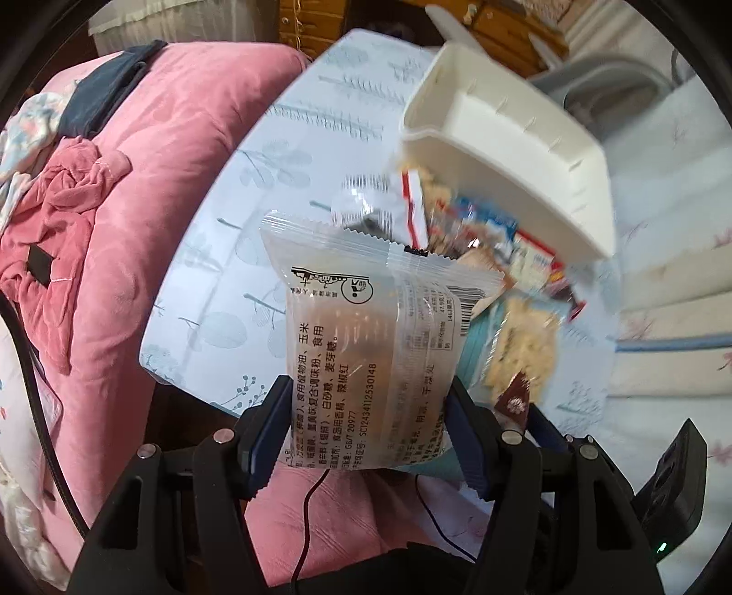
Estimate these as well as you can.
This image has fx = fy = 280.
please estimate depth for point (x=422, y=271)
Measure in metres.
I'd say 0.107m.
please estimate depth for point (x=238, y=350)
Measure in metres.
I'd say 0.258m.
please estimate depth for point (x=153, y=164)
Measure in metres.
I'd say 0.380m.
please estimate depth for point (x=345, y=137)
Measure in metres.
I'd say 0.305m.
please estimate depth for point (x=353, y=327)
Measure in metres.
I'd say 0.095m.
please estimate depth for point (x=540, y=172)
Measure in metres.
I'd say 0.356m.
